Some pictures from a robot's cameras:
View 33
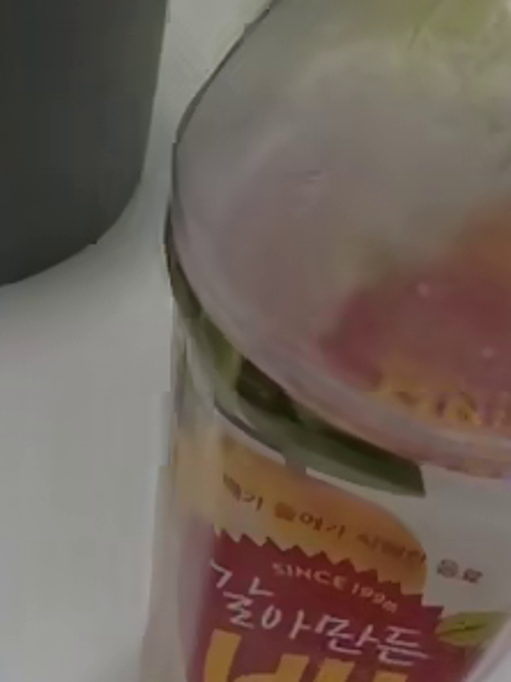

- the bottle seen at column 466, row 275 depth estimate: 7.6 centimeters
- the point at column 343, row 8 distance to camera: 7.9 centimeters
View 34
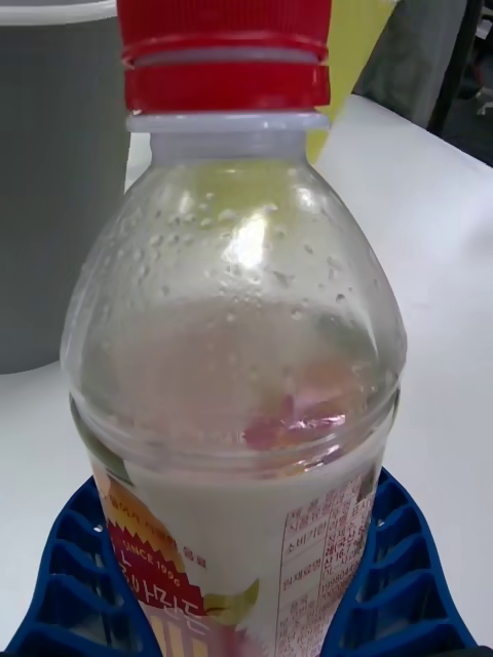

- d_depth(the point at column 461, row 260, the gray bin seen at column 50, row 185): 32.1 centimeters
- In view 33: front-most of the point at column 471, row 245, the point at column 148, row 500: the point at column 471, row 245
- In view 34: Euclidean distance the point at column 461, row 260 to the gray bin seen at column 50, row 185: 48.4 centimeters
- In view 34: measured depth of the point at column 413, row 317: 42.0 centimeters
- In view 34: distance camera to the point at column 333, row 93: 34.2 centimeters
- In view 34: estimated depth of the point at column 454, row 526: 29.5 centimeters
